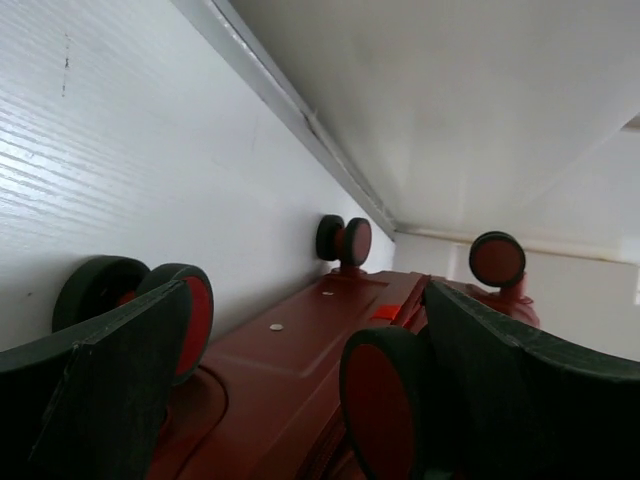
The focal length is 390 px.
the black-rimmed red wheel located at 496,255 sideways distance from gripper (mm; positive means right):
+187
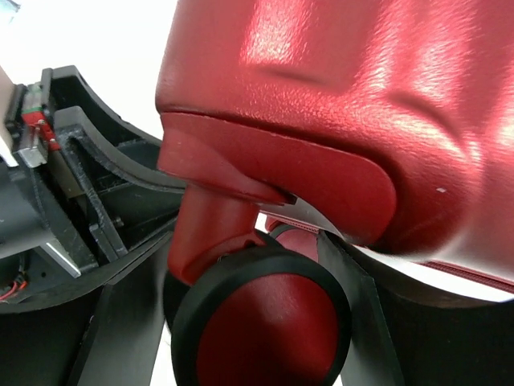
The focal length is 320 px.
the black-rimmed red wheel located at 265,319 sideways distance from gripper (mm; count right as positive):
+7
